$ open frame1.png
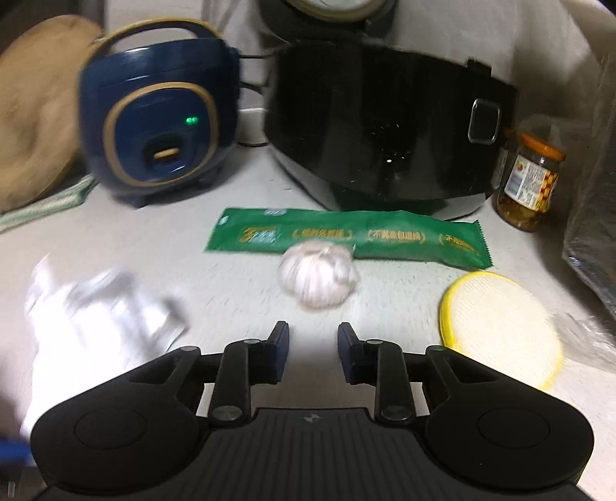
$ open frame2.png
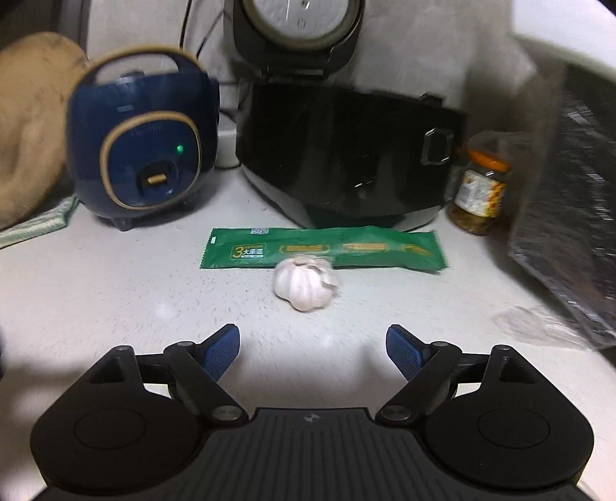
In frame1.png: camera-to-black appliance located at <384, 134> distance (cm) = 21.0
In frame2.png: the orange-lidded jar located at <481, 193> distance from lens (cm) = 34.0
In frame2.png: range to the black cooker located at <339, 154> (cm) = 26.2
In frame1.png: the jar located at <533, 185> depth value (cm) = 25.9
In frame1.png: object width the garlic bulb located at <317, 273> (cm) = 5.0
